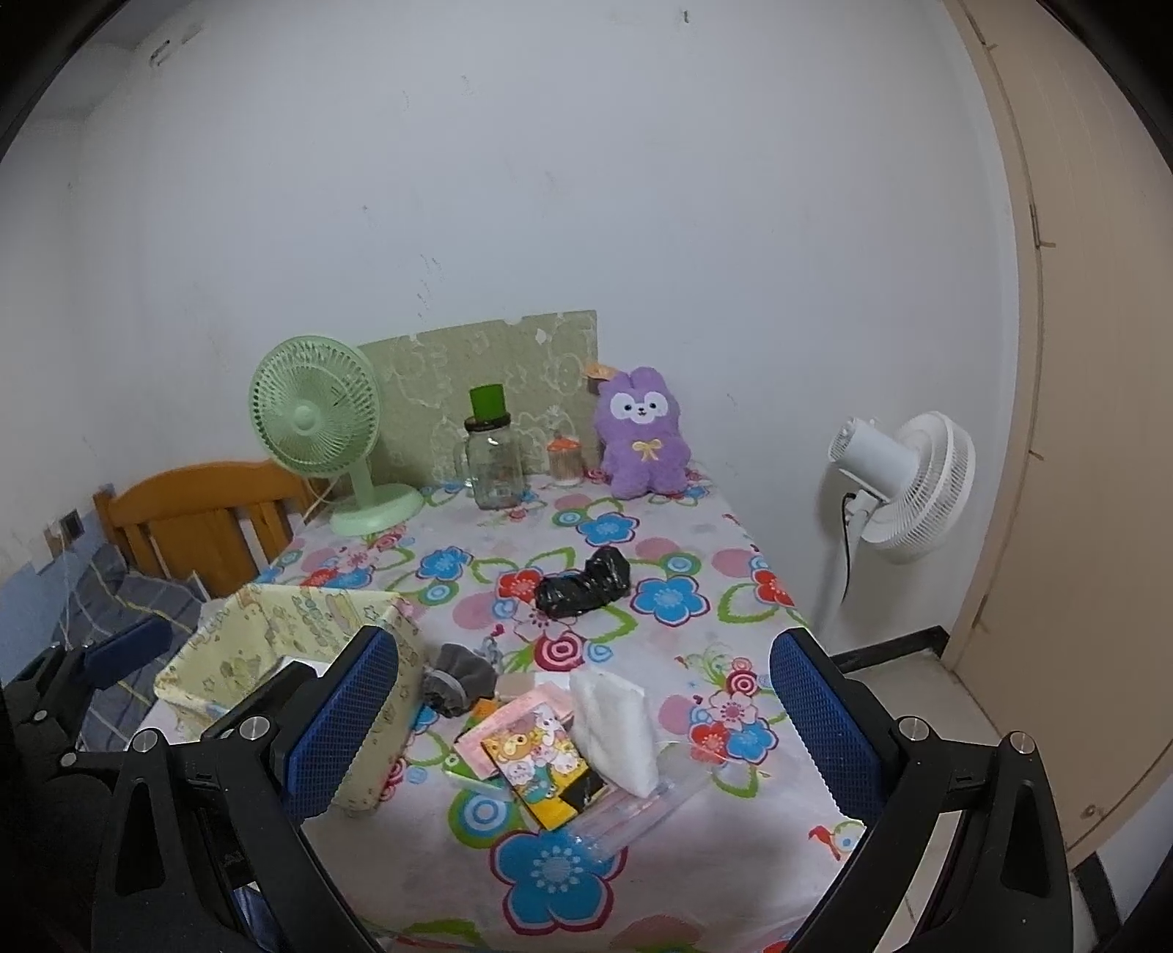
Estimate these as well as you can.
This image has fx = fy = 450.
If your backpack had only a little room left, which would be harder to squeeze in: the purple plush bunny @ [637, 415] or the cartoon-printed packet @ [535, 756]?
the purple plush bunny
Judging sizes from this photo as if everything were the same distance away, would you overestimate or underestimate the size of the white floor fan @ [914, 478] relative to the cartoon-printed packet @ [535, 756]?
underestimate
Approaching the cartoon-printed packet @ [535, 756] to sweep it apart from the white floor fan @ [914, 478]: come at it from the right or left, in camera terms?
right
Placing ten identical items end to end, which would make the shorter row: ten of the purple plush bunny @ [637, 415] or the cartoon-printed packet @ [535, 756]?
the cartoon-printed packet
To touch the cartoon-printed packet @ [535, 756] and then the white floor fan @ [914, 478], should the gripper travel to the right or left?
right
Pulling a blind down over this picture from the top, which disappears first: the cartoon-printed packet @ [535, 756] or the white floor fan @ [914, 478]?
the white floor fan
